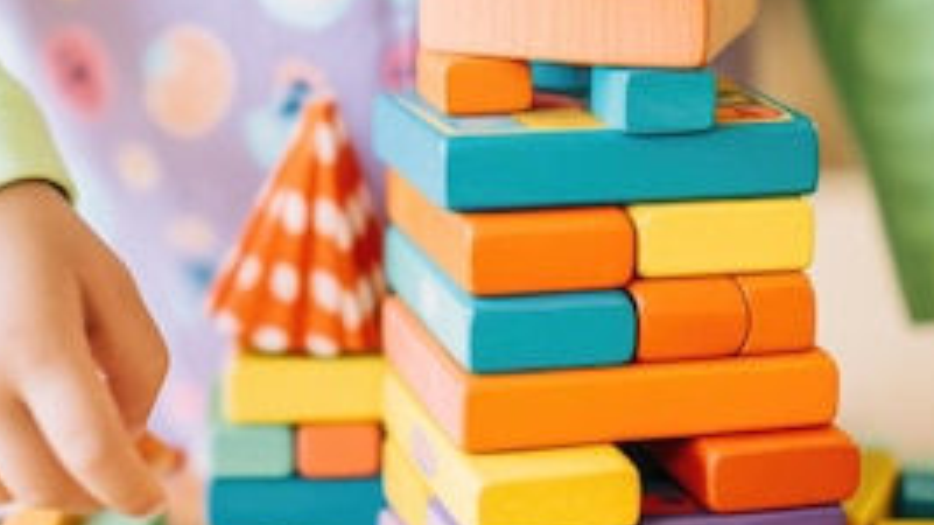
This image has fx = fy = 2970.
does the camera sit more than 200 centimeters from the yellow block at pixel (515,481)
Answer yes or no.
No.

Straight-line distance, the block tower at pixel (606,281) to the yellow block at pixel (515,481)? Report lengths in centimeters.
5.3 centimeters.

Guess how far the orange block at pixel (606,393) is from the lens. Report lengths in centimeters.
70.5 centimeters.

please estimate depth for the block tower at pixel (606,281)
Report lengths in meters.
0.705 meters.

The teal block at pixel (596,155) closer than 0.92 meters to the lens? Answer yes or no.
Yes.

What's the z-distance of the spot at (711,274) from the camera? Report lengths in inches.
27.9 inches.

